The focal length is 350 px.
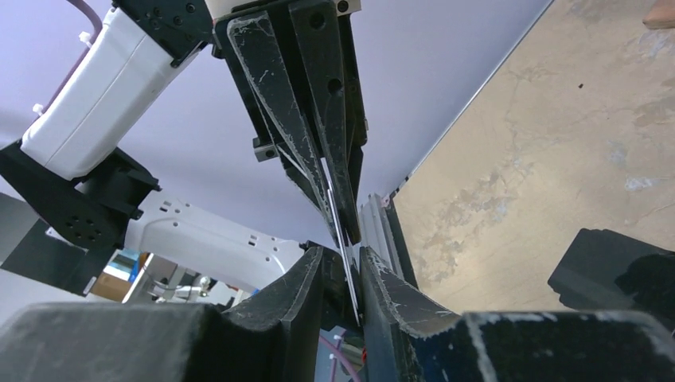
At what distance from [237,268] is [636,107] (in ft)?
1.427

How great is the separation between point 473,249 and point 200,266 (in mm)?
321

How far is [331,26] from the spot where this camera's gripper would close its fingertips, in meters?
0.111

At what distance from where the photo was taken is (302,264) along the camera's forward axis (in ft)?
0.377

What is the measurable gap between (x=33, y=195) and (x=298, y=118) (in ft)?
1.030

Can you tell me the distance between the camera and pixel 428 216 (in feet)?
1.700

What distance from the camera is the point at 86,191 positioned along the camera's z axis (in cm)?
35.1

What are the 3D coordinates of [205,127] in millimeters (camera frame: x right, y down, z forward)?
(-256, -126, 638)

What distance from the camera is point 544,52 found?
0.460 metres

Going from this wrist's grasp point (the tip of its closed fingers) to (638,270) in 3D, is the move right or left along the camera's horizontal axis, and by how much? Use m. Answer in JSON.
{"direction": "right", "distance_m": 0.196}

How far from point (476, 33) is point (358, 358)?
55.7 centimetres

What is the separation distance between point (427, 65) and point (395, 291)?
1.926 feet

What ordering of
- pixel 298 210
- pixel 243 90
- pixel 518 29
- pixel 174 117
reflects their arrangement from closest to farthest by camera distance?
pixel 243 90
pixel 518 29
pixel 174 117
pixel 298 210

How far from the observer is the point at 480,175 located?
45.5 cm

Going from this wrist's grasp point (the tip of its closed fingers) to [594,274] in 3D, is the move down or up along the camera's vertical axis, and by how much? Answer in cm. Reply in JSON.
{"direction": "down", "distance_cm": 3.1}

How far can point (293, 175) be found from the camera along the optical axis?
0.731 feet

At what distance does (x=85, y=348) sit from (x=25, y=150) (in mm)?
395

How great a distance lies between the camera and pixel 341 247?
177mm

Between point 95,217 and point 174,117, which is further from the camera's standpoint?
point 174,117

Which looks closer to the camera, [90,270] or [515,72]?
[515,72]

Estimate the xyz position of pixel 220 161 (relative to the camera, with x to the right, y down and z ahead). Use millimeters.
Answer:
(-240, -66, 673)

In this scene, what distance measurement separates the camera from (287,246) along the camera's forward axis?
0.440 metres

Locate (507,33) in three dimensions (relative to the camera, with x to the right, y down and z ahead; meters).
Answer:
(0.278, -0.275, 0.582)

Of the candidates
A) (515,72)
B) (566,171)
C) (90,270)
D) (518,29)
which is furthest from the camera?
(90,270)

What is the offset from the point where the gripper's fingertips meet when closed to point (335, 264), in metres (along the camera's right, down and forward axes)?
(-0.009, 0.063, 0.299)

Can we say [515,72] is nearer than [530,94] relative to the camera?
No

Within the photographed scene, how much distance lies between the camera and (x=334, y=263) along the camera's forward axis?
447mm
